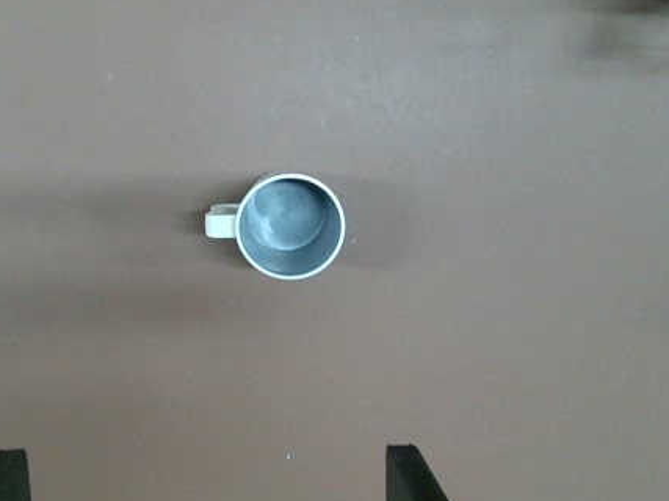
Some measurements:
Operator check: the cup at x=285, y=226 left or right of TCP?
right
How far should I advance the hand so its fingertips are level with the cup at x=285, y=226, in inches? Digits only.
15.5
